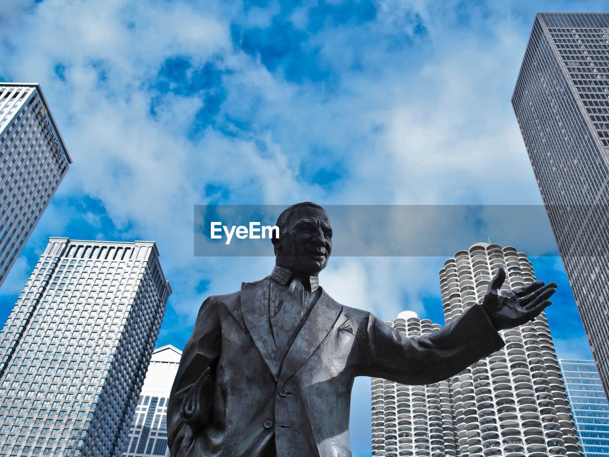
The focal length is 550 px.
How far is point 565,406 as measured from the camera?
6745 cm

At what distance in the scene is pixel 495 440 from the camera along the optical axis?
66092 millimetres

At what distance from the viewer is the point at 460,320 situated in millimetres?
4268

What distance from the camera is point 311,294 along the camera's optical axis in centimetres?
445

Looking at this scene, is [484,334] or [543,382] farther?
[543,382]

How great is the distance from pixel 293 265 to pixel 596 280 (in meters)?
82.1

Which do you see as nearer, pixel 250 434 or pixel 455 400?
pixel 250 434

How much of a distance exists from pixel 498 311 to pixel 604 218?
80.4 meters

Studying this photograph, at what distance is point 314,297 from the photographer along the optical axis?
444 centimetres

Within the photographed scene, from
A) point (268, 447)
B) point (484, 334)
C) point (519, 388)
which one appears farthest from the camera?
point (519, 388)

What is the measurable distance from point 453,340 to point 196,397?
77.8 inches

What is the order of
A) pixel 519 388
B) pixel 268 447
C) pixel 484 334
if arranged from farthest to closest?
pixel 519 388
pixel 484 334
pixel 268 447

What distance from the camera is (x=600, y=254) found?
75.2m

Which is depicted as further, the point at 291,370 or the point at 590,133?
the point at 590,133

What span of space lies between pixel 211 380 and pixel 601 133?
87.2 metres

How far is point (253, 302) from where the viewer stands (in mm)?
4303

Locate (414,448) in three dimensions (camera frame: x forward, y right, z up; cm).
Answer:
(8000, 1594, -3197)

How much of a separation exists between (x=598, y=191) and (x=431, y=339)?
8259 cm

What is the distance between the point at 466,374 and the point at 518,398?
24.7ft

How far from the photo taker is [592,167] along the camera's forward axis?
258ft

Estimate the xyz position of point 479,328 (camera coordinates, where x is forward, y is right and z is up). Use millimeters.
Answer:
(4184, 1329, -757)

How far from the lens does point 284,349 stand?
394 centimetres

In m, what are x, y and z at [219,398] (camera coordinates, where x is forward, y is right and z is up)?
(3.77, -0.59, -1.17)
